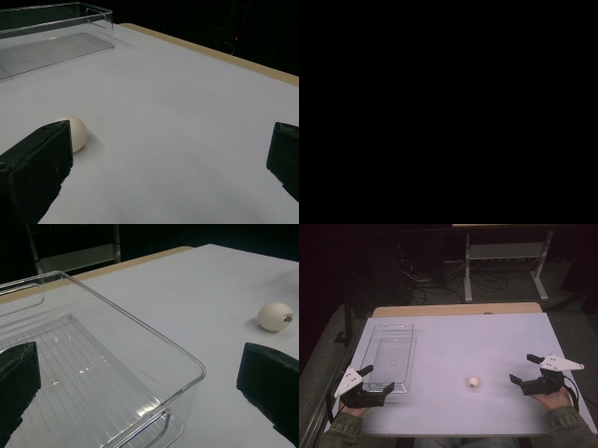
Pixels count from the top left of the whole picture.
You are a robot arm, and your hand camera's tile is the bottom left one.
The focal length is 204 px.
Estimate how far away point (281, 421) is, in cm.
6.8
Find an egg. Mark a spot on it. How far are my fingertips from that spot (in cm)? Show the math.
Where the fingertips would meet: pixel (137, 349), depth ≈ 11.4 cm
Egg: pixel (276, 316), depth ≈ 27.2 cm
Ahead = object depth - fingertip depth = 27.2 - 11.4 = 15.8 cm
Right of the fingertips ≈ 20.1 cm
Down from the fingertips ≈ -3.4 cm
Straight-line distance = √(ahead² + right² + down²) = √(15.8² + 20.1² + (-3.4)²) = 25.8 cm
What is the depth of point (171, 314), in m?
0.35
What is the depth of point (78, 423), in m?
0.20
